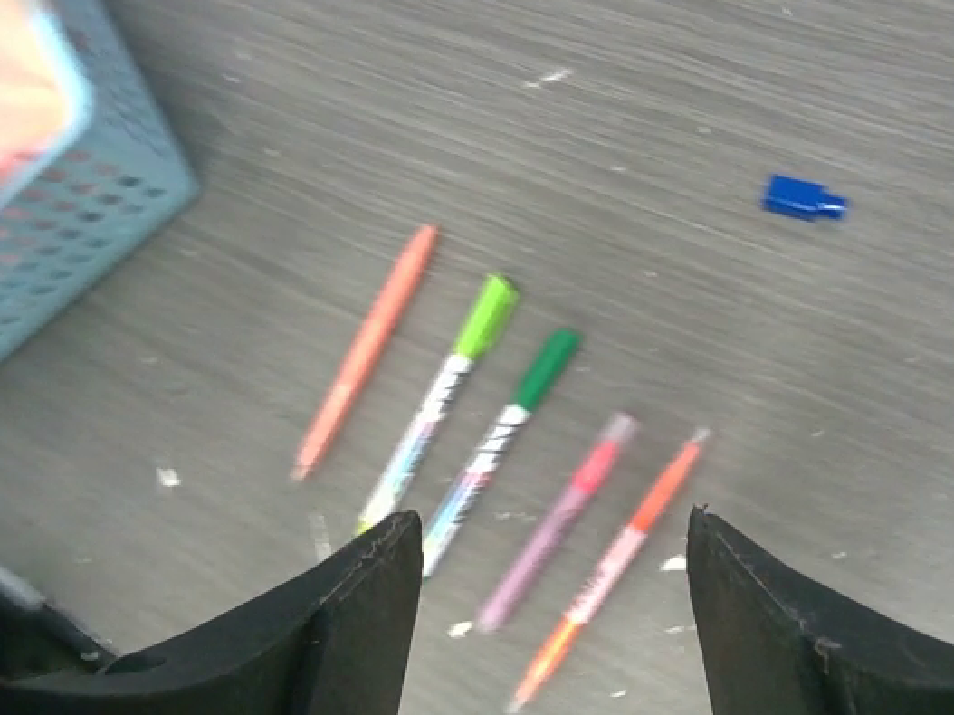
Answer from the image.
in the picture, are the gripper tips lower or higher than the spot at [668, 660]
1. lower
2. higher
2
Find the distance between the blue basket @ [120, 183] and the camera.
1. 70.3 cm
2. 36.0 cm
2
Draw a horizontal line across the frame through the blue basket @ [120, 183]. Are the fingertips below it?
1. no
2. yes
2
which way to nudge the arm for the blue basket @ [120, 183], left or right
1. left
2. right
1
